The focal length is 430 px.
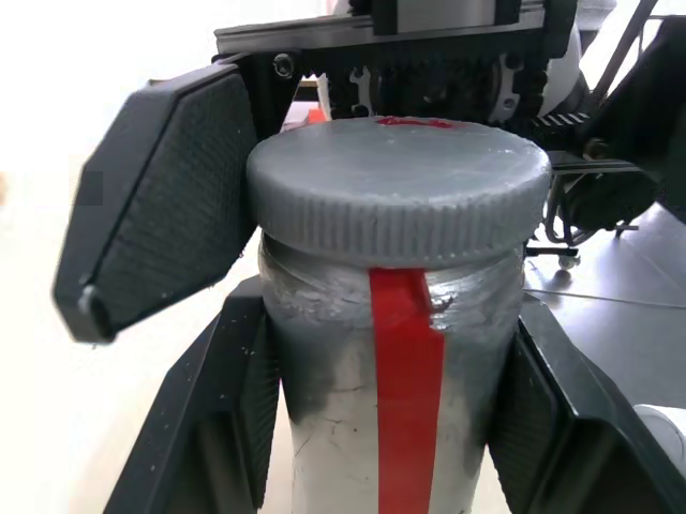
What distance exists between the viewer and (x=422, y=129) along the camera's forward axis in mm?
78

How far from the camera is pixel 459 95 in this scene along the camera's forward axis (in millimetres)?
108

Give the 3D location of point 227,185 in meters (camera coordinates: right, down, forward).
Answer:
(-0.019, -0.012, 0.068)

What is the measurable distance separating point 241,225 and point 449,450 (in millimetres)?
52

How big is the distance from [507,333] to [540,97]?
0.233 ft

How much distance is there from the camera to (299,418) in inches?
3.04

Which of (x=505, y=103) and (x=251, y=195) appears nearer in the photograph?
(x=251, y=195)

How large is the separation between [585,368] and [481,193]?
1.24 inches

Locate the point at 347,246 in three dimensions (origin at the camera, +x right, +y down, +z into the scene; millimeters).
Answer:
(1, -1, 55)

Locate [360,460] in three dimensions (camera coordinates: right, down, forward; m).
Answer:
(0.003, 0.035, 0.072)

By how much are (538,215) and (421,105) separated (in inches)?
2.22

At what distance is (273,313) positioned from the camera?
69 millimetres

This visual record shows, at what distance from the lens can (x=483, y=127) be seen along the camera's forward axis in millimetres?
78

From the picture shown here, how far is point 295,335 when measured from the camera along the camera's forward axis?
66 mm

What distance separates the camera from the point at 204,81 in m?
0.062

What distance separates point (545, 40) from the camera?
101mm

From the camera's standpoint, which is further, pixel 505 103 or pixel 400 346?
pixel 505 103

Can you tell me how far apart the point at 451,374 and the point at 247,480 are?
3.6 cm

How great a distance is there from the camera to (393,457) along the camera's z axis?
0.229 ft

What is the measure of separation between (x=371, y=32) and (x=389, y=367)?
7.2 cm
